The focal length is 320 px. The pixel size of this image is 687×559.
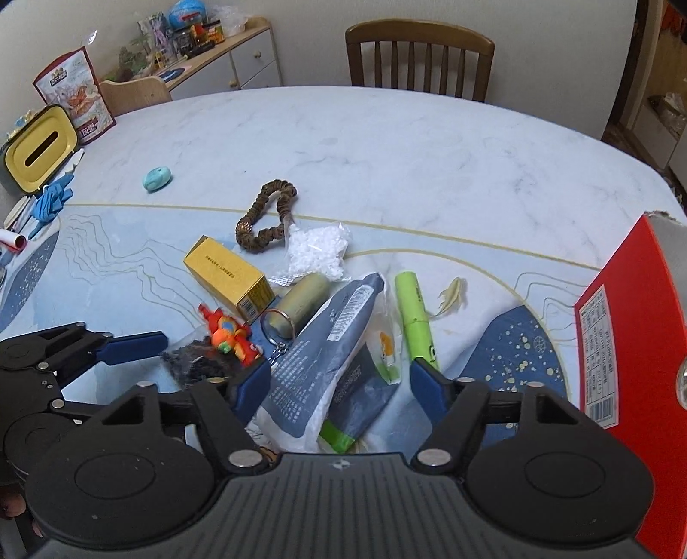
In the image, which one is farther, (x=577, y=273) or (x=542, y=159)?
(x=542, y=159)

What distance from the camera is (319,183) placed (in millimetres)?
313

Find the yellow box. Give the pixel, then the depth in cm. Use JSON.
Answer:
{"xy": [229, 277], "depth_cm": 21.7}

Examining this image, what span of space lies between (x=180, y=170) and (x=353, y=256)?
27.2cm

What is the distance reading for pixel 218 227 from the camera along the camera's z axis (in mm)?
293

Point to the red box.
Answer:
(622, 344)

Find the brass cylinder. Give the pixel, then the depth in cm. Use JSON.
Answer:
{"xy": [300, 305], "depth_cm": 21.4}

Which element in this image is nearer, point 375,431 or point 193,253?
point 375,431

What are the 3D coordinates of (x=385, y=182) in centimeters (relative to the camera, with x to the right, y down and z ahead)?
(4.5, -10.4, 30.5)

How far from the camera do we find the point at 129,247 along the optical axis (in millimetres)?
294

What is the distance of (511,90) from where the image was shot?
857mm

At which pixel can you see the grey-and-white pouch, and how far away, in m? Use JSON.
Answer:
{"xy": [317, 361], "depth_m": 0.144}

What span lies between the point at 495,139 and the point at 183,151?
42.2 centimetres

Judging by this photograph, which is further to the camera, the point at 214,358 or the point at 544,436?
the point at 214,358

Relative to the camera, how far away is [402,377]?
0.200 meters

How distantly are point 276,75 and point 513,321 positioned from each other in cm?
117.9

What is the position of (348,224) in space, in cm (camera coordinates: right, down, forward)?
(0.7, -5.5, 27.8)

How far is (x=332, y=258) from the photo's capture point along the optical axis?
0.784 feet

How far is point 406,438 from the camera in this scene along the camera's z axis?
7.05 inches

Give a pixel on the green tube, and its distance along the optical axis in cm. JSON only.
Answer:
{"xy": [414, 318], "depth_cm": 20.6}

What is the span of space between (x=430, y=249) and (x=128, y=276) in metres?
0.287

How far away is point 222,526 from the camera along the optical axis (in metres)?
0.037
